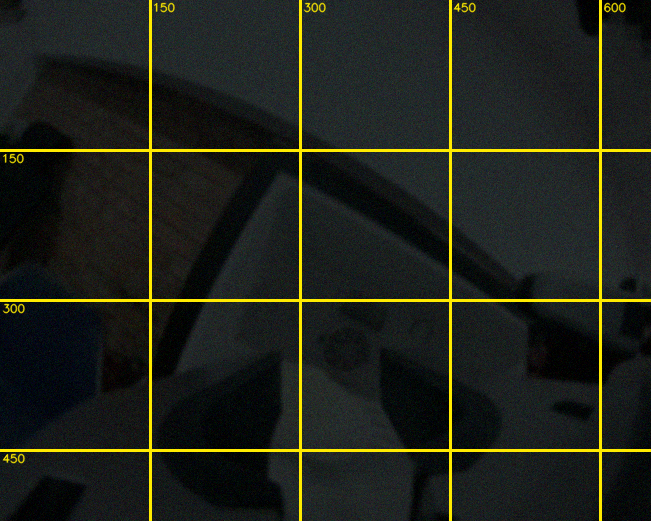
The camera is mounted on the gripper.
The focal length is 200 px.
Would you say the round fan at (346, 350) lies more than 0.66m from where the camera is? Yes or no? no
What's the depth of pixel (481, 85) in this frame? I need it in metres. 0.491m
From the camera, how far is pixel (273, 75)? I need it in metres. 0.418m
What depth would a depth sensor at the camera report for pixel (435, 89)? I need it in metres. 0.468m
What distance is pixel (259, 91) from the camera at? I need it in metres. 0.415m
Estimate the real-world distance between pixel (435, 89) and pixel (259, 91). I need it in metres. 0.515m
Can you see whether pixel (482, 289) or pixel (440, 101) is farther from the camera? pixel (440, 101)
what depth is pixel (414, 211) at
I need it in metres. 0.514m
